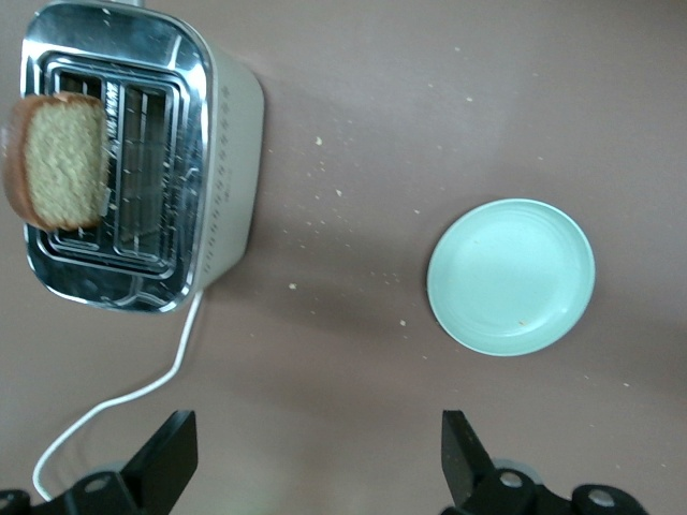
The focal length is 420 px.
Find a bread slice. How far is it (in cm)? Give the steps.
Location: (56, 152)
Edge pixels: (55, 93), (55, 229)
Apparent size = 229 - 93 = 136 px
Physical size ~ 10.1 cm
Distance from the camera = focal length * physical size / apparent size = 420 * 10.1 / 136 = 31.2 cm
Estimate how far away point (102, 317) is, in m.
0.567
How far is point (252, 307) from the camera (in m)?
0.552
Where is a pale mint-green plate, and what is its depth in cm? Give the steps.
Location: (511, 273)
Edge pixels: (427, 277), (594, 277)
Apparent size = 594 - 427 = 167 px
Physical size ~ 20.0 cm
Distance from the camera = focal length * physical size / apparent size = 420 * 20.0 / 167 = 50.3 cm
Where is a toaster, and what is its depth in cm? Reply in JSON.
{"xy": [185, 106], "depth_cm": 32.2}
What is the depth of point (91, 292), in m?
0.362
